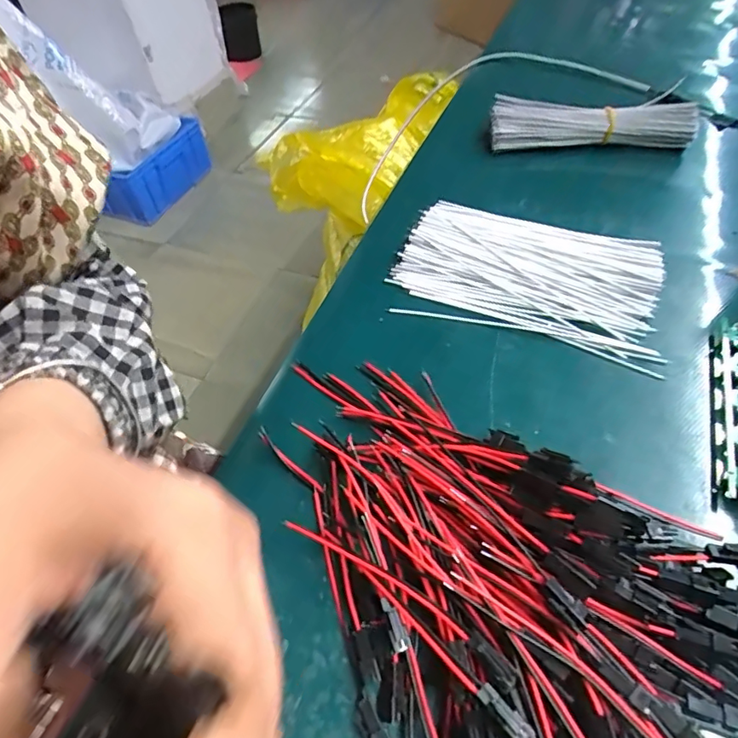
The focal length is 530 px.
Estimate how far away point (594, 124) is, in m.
0.379
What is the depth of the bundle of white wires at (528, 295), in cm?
30.9
